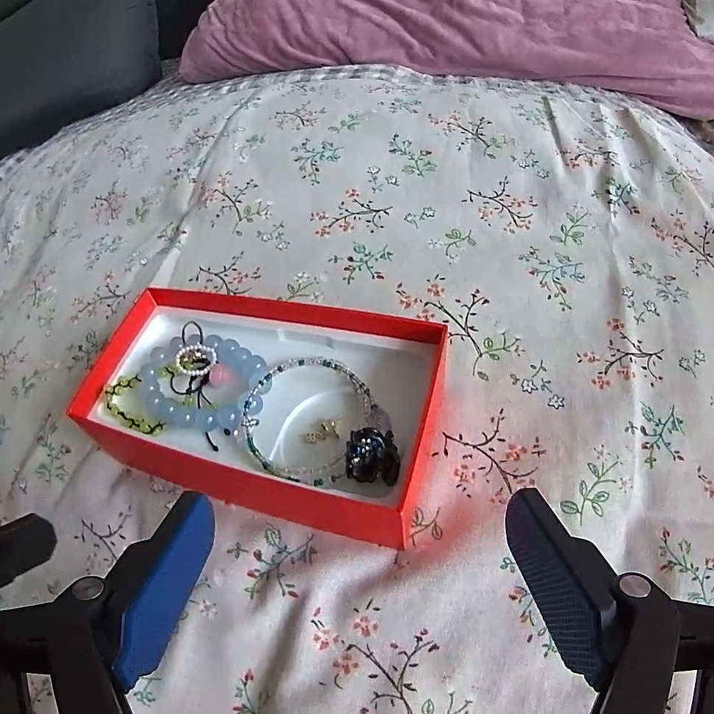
i wonder if the black carved charm is wider than 0.009 m
Return a boolean. Answer: True
Not the pixel distance, the real one: how far is the red box @ (243, 492) from the black carved charm @ (371, 455)? (in meters) Answer: 0.065
How far does the black carved charm lie from the point of view of this shot? (in meters) Answer: 0.177
